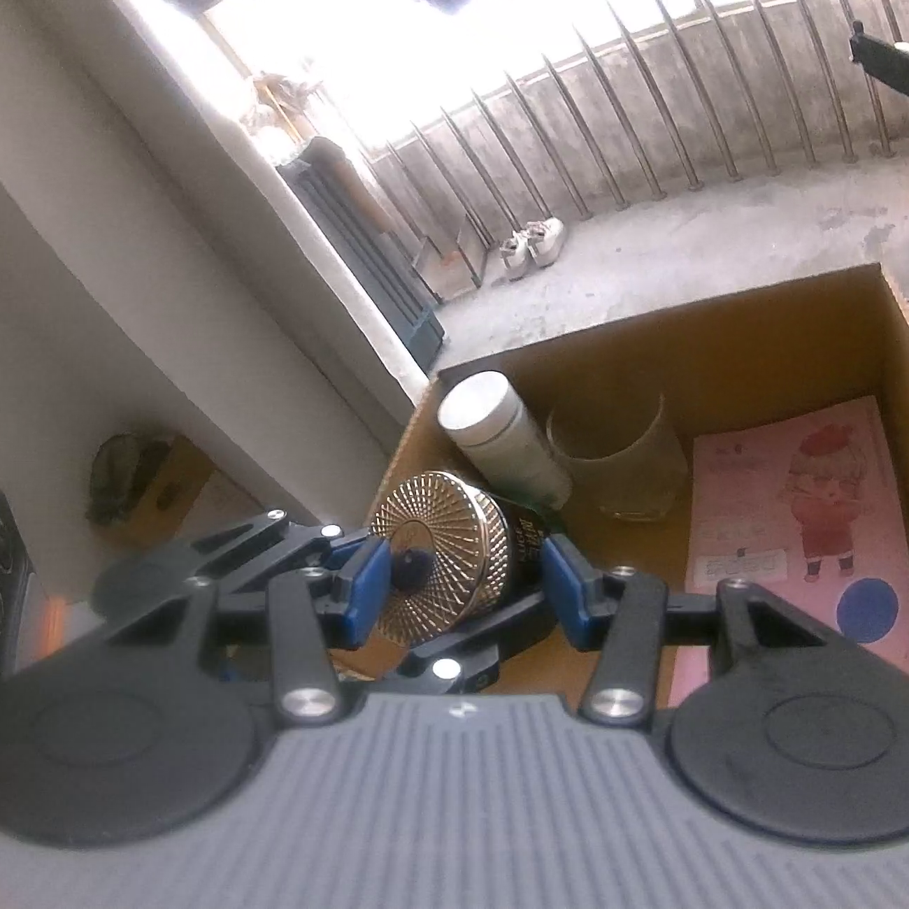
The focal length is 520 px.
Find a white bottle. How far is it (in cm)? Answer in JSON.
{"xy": [483, 414], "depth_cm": 34.2}
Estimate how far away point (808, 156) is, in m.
1.278
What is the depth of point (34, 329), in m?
1.174
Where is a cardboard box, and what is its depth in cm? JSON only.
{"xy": [778, 352], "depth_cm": 26.0}
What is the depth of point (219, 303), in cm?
107.2
